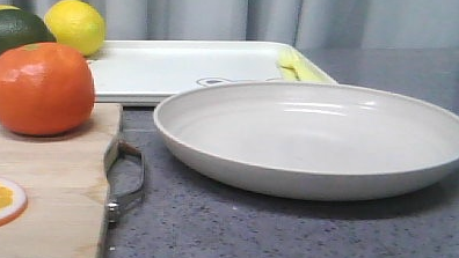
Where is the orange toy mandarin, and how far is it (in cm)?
(35, 88), 34.3 cm
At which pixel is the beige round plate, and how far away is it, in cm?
(384, 138), 40.6 cm
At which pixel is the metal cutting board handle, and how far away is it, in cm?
(118, 148), 37.8 cm
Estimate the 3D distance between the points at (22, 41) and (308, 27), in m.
0.39
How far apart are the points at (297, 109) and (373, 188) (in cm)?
17.5
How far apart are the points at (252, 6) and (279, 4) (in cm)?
5.3
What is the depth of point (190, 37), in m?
0.77
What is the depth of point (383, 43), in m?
0.81
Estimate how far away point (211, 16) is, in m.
0.74
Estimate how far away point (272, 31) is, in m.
0.75
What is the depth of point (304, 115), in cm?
45.0
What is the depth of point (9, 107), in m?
0.35
